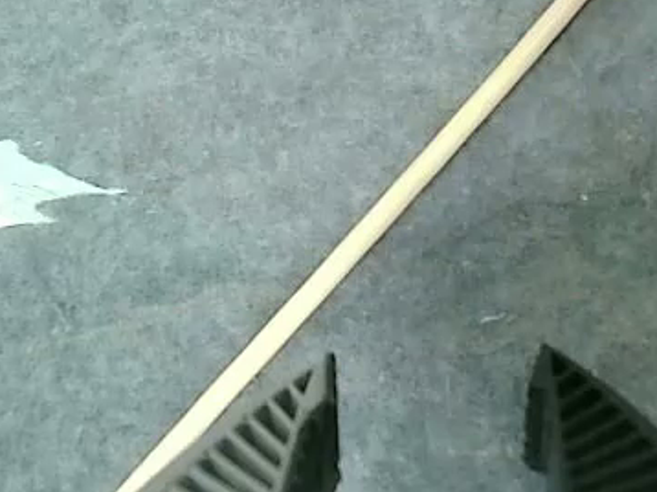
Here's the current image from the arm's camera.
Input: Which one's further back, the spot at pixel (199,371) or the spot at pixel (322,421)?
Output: Farther: the spot at pixel (199,371)
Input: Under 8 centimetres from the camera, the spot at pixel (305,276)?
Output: No.
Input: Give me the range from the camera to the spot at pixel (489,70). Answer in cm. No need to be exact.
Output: It's roughly 15 centimetres from the lens.
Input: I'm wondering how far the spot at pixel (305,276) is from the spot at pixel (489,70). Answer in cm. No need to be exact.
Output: Looks like 5 centimetres.
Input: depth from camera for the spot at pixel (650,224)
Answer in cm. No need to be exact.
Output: Estimated at 15 centimetres.
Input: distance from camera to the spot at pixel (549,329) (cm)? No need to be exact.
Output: Looks like 16 centimetres.
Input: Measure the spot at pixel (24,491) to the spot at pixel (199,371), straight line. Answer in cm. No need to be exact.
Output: Roughly 4 centimetres.
